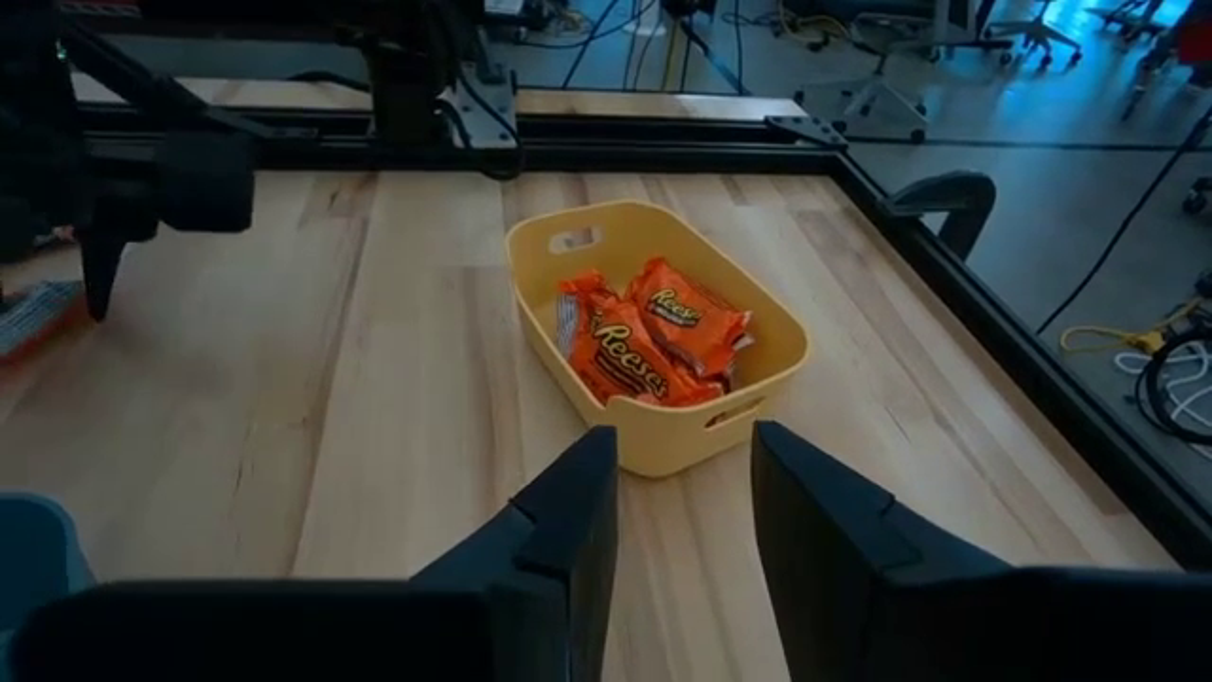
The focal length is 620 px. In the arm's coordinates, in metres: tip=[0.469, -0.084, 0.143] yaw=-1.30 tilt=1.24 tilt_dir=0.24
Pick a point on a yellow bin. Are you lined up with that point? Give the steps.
Yellow bin: pixel (608, 235)
Spot straight below the gripper: below the image
Gap right in the image ≈ -0.004 m
Gap up in the image ≈ 0.247 m
Image right, in the arm's axes = (cos(yaw), sin(yaw)) = (cos(-1.30), sin(-1.30)) = (0.267, -0.964)
Image up, in the arm's axes = (-sin(yaw), cos(yaw)) = (0.964, 0.267)
Move = gap right × image right + gap up × image up = -0.004 × (0.267, -0.964) + 0.247 × (0.964, 0.267) = (0.237, 0.070) m
Goal = tip + move = (0.469, -0.084) + (0.237, 0.070) = (0.706, -0.014) m
Distance to move = √(0.237² + 0.070²) = 0.247 m
Lined up (within 0.02 m)? 0.247 ≥ 0.02, so no
